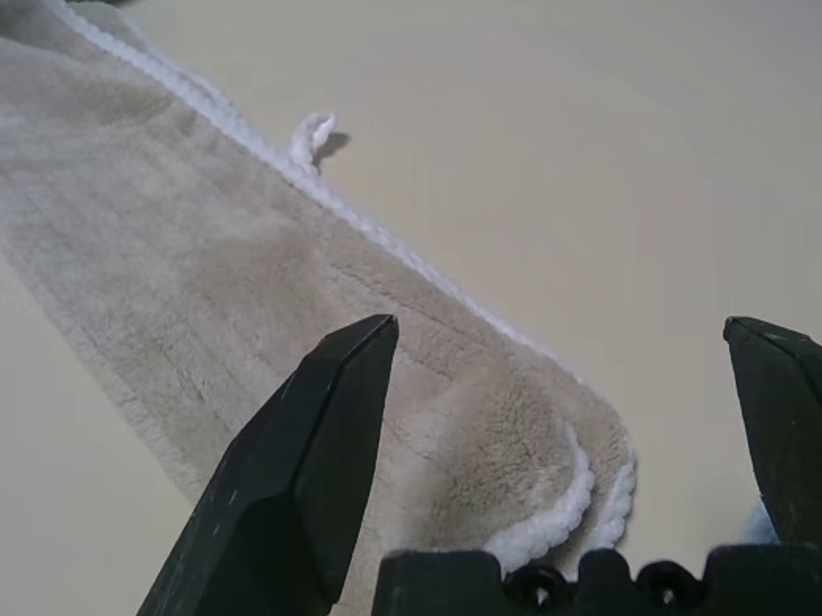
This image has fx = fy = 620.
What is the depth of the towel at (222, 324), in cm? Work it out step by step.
Real size ≈ 12.4 cm
Opposite edges: (120, 407), (362, 214)
Size in pixels = √((362 − 120)² + (407 − 214)²) = 310 px
Depth = focal length × real size ÷ size in pixels = 620 × 12.4 ÷ 310 = 24.8 cm
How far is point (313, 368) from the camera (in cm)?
9.6
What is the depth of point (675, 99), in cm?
44.0
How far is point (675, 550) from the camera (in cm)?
19.2
